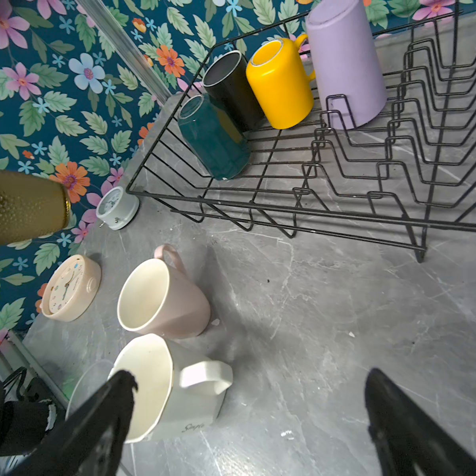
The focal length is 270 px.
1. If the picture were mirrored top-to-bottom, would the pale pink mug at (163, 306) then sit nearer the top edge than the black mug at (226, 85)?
Yes
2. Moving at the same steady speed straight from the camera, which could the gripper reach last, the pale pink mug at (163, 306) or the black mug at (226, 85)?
The black mug
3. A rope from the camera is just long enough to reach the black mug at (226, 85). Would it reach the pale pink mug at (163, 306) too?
Yes
